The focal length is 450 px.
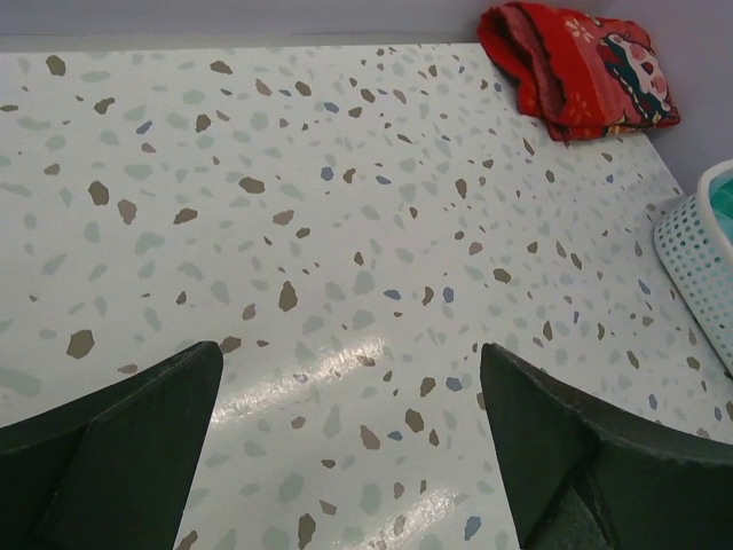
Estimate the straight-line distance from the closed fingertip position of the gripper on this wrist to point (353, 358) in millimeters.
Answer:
207

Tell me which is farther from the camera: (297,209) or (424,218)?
(424,218)

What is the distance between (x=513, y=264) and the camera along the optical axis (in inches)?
18.02

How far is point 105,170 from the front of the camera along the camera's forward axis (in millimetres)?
332

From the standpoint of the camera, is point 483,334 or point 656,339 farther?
point 656,339

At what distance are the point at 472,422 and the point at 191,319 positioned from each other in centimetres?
23.6

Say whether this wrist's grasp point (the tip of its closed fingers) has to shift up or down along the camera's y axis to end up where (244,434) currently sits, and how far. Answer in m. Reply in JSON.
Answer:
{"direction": "down", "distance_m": 0.081}

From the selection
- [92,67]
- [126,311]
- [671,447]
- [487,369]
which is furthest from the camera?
[92,67]

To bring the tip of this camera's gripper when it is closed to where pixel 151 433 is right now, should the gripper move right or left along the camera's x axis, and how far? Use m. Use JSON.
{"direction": "left", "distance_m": 0.042}

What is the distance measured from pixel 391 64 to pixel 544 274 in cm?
28.9

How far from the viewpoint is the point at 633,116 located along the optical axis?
592 mm

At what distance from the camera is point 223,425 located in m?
0.297

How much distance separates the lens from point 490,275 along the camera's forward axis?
440 millimetres

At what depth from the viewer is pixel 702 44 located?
0.635 meters

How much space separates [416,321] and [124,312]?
0.224m

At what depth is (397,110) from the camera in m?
0.479

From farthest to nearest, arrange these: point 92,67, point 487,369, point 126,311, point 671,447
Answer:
point 92,67 → point 126,311 → point 487,369 → point 671,447

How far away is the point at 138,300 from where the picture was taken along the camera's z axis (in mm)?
306

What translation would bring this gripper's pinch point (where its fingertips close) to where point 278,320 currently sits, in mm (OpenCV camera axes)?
(-64, 7, 191)

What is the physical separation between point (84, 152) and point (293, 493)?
0.290 metres

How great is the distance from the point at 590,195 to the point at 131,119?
50.9 cm

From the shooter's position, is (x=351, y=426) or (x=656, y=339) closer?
(x=351, y=426)

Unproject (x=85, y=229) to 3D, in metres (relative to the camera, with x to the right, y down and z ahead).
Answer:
(-0.203, -0.034, 0.310)

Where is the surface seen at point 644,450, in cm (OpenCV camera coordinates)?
(4.0, 2.5, 6.5)

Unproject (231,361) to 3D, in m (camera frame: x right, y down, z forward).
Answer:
(-0.100, 0.058, 0.315)

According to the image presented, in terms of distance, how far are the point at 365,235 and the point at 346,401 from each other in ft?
0.482

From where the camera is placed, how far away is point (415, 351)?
14.75 inches
